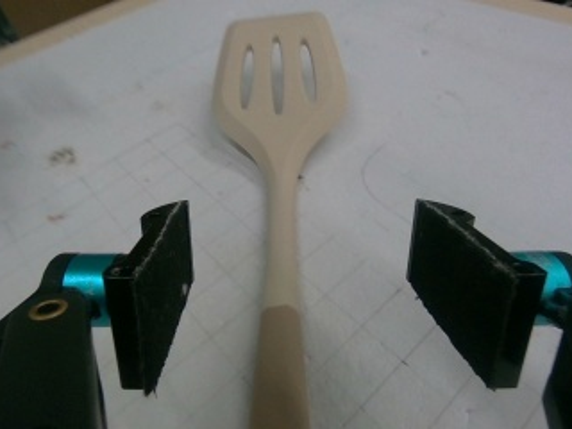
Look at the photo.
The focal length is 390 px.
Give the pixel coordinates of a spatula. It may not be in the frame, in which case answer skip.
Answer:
column 281, row 192
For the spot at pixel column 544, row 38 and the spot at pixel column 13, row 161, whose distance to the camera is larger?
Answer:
spot at pixel column 544, row 38
